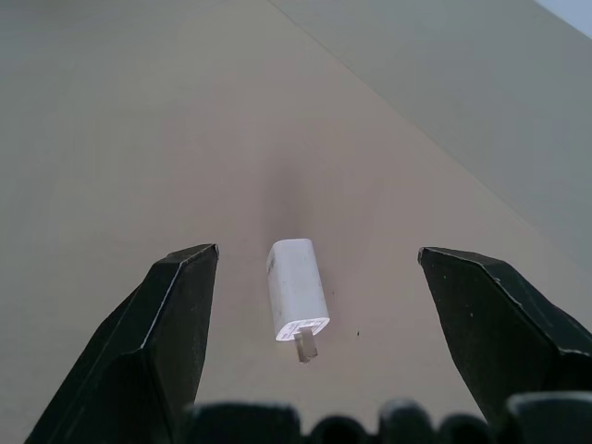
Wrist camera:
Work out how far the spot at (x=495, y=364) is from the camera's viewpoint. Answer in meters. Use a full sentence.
Measured from the camera, the spot at (x=495, y=364) is 0.069 m away.
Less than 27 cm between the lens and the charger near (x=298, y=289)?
Yes
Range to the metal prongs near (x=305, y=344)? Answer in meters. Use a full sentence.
The metal prongs near (x=305, y=344) appears at a camera distance of 0.195 m.
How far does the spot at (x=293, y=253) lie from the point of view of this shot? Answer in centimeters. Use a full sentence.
In camera coordinates, the spot at (x=293, y=253) has a depth of 19.9 cm.
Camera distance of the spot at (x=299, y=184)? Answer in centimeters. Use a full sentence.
Seen from the camera, the spot at (x=299, y=184) lies at a depth of 25.5 cm.
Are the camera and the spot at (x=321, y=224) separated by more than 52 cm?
No
